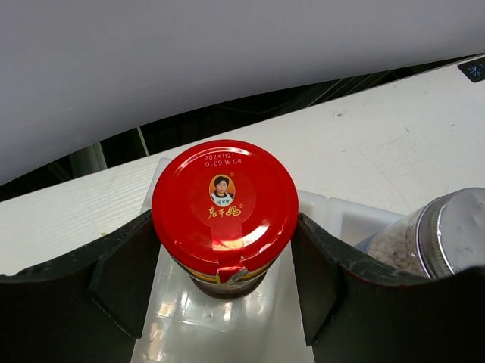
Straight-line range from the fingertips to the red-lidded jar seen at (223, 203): 0.02 m.
